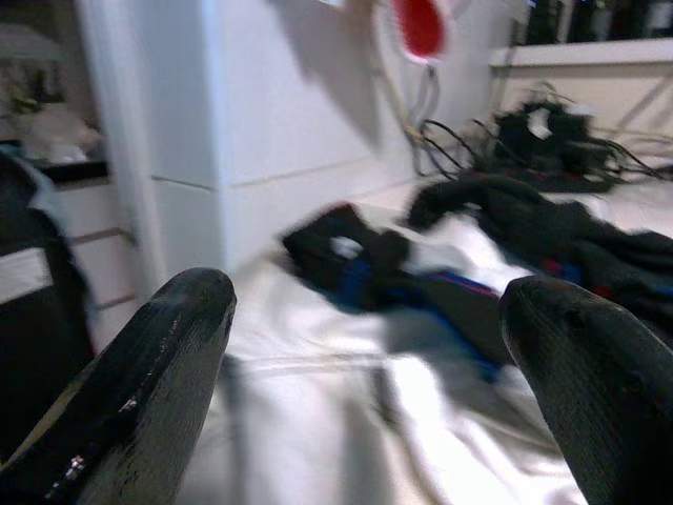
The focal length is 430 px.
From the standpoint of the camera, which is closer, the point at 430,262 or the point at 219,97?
the point at 430,262

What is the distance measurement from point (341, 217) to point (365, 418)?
0.146m

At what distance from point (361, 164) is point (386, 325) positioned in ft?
1.574

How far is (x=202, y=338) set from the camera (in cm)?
8.0

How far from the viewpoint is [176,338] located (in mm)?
69

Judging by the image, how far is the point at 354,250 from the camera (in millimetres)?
267

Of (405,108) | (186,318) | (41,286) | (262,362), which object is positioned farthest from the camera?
(405,108)

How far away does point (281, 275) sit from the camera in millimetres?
280

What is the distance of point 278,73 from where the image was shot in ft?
1.619

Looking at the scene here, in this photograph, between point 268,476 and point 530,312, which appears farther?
point 268,476

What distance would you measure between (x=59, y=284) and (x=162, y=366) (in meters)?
0.573

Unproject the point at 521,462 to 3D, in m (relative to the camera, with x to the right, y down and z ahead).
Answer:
(0.072, 0.082, 0.159)

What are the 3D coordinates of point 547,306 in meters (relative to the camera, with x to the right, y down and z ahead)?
(0.042, 0.012, 0.082)

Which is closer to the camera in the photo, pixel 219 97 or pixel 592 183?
pixel 219 97

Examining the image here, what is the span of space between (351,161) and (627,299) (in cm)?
48.4

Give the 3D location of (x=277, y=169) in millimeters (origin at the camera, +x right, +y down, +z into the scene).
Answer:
(-69, -97, 522)

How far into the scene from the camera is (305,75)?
532 millimetres

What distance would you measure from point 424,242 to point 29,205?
1.617 feet

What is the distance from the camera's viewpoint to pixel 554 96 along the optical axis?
865 millimetres

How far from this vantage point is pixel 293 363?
0.214 meters

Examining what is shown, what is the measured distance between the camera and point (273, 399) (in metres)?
0.200

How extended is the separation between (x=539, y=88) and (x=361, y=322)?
861 mm

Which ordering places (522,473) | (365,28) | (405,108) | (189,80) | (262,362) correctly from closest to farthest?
(522,473) → (262,362) → (189,80) → (365,28) → (405,108)
